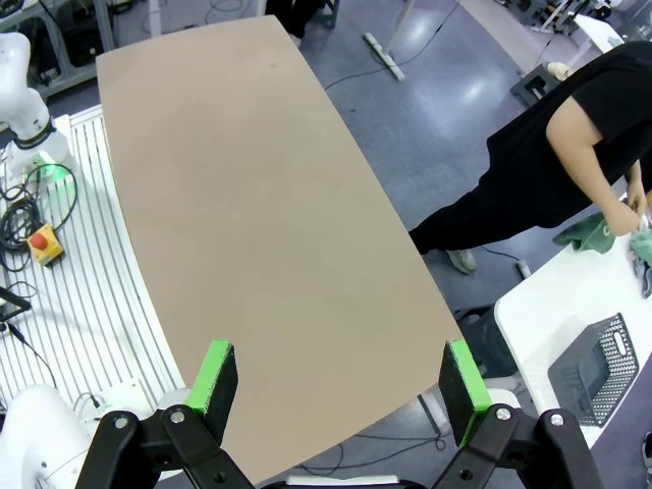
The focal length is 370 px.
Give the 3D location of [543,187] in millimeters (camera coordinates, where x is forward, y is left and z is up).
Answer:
(921, -618, 181)

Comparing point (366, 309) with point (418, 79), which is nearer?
point (366, 309)

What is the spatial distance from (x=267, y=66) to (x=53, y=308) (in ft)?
2.875

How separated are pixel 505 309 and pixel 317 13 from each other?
101.97 inches

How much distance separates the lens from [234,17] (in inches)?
86.33

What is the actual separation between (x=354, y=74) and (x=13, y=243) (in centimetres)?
219.5

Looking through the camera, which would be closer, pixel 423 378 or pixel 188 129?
pixel 423 378

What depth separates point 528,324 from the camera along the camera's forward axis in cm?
89.9

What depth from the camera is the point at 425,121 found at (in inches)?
90.32

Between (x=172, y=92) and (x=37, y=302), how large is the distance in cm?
65.6

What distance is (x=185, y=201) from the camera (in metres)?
0.772

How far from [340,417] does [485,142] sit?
90.84 inches

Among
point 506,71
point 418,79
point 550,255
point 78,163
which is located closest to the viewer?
point 78,163

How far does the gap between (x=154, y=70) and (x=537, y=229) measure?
2.392 metres

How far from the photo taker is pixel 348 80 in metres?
2.252

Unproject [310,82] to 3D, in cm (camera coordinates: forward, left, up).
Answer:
(98.0, 5.0, 48.5)

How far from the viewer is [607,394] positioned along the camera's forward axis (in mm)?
882

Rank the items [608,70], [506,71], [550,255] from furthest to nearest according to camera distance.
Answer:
[506,71] > [550,255] > [608,70]

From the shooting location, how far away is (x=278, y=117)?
2.977 ft

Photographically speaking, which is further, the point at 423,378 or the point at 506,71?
the point at 506,71

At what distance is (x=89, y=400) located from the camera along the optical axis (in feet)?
2.251

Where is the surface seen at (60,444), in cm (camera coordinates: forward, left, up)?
(34.0, 34.8, -25.2)

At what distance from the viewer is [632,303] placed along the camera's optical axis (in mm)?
1053
